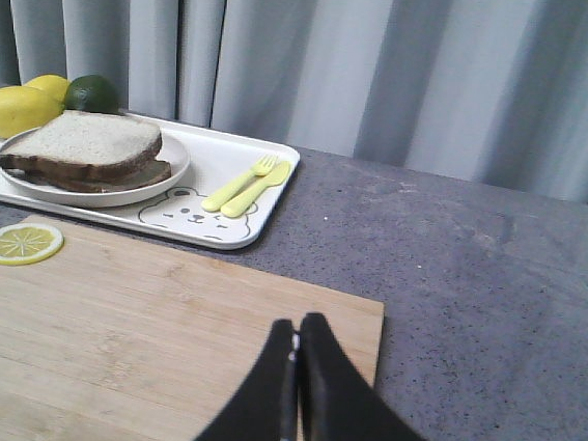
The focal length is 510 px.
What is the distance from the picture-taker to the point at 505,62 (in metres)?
0.650

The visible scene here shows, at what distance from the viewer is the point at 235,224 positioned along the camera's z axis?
1.730 ft

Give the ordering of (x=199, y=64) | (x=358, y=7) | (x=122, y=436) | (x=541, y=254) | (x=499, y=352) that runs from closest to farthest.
(x=122, y=436), (x=499, y=352), (x=541, y=254), (x=358, y=7), (x=199, y=64)

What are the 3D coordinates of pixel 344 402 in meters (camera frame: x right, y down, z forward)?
(0.008, 0.027, 0.078)

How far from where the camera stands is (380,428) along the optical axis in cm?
7.1

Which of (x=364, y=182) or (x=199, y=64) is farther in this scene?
(x=199, y=64)

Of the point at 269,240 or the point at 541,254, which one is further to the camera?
the point at 541,254

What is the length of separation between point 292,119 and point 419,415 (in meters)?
0.522

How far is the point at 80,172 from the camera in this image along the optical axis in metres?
0.502

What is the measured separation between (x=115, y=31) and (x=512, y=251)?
0.634 meters

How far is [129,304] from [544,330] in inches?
13.59

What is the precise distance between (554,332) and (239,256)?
284 millimetres

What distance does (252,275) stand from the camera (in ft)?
1.416

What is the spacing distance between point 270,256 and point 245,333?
0.128m

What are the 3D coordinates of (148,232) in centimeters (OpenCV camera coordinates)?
(-13.9, 1.2, 48.9)

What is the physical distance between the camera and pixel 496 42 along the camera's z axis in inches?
25.33

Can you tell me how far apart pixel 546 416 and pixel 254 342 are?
209 millimetres

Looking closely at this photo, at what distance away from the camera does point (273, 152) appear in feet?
2.284

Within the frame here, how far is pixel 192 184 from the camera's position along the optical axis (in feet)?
1.950

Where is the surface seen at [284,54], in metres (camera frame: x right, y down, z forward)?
(-0.013, -0.238, 0.733)

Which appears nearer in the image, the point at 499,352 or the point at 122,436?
the point at 122,436

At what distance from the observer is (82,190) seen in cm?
50.9

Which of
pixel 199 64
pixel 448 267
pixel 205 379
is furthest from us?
pixel 199 64
